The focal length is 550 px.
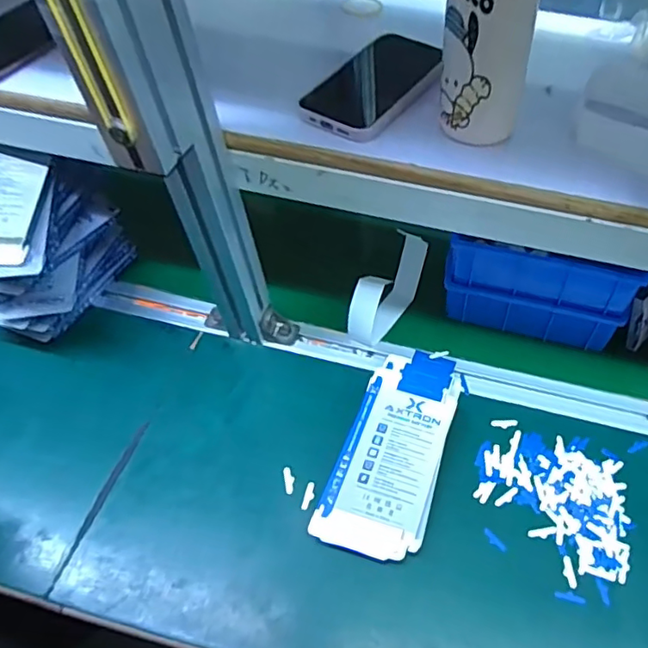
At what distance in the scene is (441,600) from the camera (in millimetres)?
441

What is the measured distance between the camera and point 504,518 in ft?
1.566

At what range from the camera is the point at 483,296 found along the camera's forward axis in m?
0.576

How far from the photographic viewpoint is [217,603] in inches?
18.43

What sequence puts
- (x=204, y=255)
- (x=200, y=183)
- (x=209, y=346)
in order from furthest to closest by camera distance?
(x=209, y=346) > (x=204, y=255) > (x=200, y=183)

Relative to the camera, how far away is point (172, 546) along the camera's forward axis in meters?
0.504

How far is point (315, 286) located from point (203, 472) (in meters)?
0.481

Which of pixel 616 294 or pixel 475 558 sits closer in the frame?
pixel 475 558

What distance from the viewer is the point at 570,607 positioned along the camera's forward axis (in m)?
0.425

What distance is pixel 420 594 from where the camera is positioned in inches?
17.56

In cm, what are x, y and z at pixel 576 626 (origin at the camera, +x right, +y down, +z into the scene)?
(21.2, 25.6, 41.6)

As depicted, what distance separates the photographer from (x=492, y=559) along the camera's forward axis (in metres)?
0.457

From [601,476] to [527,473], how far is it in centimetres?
7.2

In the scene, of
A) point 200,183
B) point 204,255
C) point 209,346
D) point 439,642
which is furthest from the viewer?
point 209,346

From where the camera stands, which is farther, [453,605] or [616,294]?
[616,294]

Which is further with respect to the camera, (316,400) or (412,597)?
(316,400)

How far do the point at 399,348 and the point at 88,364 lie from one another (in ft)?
1.132

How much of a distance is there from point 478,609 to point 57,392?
489mm

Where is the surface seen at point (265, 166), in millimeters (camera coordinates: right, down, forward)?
(-45, -130, 491)

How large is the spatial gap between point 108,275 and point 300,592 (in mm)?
432

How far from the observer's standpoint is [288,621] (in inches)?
17.78

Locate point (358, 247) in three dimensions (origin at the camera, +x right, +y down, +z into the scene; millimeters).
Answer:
(63, -125, 938)

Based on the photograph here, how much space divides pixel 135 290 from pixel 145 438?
0.697ft
